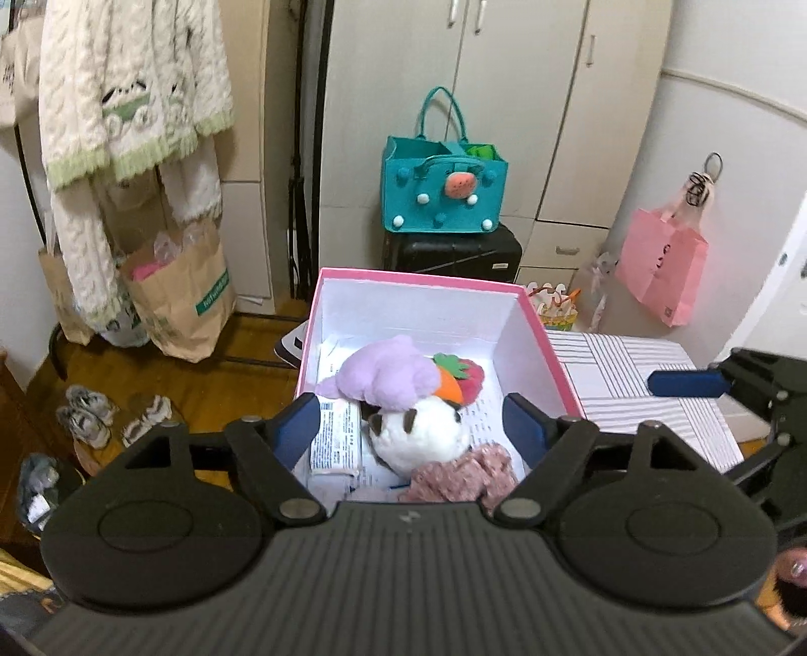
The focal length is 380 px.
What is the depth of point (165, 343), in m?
0.899
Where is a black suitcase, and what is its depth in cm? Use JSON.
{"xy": [452, 250], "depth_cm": 91.3}
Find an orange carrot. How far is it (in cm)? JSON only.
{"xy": [447, 389], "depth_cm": 32.1}
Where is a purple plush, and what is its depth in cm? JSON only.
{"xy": [386, 376], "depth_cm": 28.4}
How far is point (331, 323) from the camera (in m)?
0.382
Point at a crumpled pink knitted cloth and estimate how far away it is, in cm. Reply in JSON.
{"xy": [459, 477], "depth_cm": 24.3}
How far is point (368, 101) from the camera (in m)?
0.842
